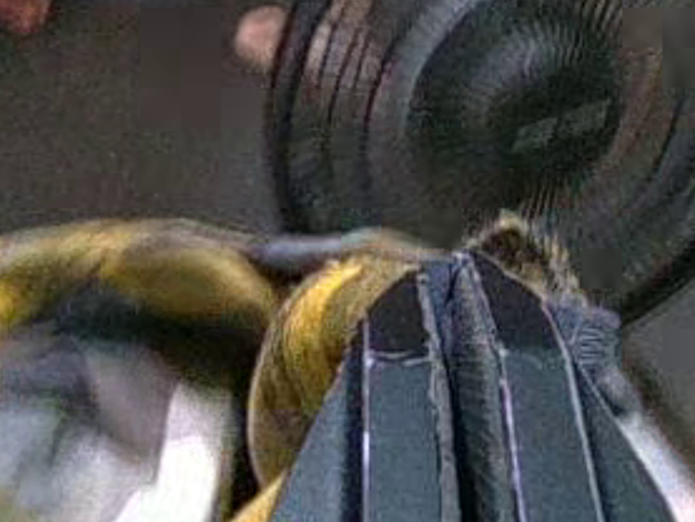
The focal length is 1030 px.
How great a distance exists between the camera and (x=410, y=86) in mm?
527

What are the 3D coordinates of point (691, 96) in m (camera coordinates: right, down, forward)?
(0.207, -0.099, 0.617)

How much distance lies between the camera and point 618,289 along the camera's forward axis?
2.134 ft

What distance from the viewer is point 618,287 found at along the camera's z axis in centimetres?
65.0

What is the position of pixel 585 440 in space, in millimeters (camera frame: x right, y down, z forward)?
(19, 14, 83)

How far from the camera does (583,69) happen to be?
22.65 inches

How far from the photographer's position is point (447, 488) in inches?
3.13

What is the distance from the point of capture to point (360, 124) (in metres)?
0.52

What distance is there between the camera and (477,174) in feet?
1.84

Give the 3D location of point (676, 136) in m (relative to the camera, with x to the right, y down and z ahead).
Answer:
(0.201, -0.076, 0.629)

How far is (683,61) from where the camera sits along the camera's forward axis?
0.60m

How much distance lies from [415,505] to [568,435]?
0.01 m

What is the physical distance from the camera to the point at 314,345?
0.409 feet
